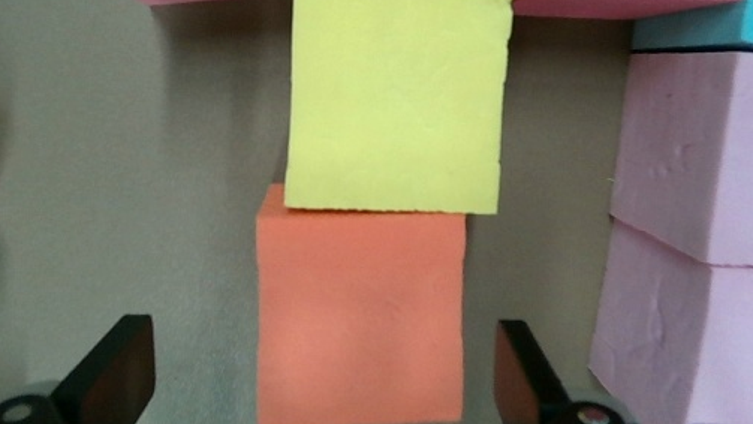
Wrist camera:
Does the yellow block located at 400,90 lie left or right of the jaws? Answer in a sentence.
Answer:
To reach the yellow block located at 400,90, the hand has to go right.
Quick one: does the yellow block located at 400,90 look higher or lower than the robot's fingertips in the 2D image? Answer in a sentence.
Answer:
The yellow block located at 400,90 is higher in the 2D image.
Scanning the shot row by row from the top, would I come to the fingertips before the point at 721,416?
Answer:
Yes.
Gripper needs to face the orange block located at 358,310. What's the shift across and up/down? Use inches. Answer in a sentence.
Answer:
Relative to where the gripper currently aims, the orange block located at 358,310 lies 0.4 inches right and 0.5 inches up.
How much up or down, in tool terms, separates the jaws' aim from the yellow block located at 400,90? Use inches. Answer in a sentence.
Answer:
Aligning the fingers with the yellow block located at 400,90, as seen in the wrist camera, takes a vertical move of 2.9 inches up.
